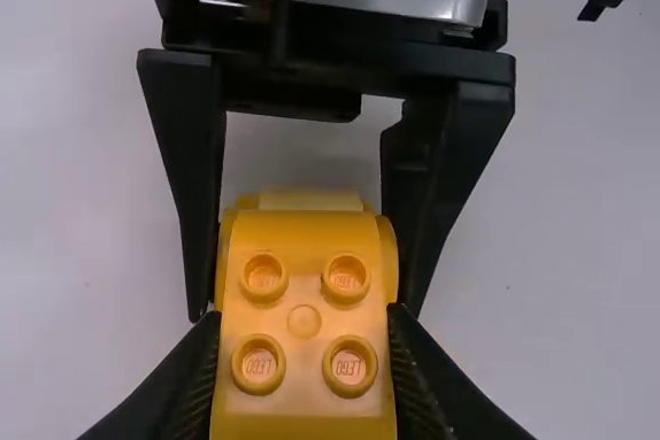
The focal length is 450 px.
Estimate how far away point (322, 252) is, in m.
0.093
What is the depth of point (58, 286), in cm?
17.3
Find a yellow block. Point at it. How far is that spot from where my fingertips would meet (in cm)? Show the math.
Where the fingertips would meet: at (304, 332), depth ≈ 9.5 cm
Yellow block: at (305, 395), depth ≈ 7.8 cm
Ahead = object depth − fingertip depth = 7.8 − 9.5 = -1.7 cm
Right of the fingertips ≈ 0.0 cm
Down from the fingertips ≈ 0.5 cm
Straight-line distance = √(ahead² + right² + down²) = √((-1.7)² + 0.0² + 0.5²) = 1.8 cm
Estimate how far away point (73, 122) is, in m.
0.224
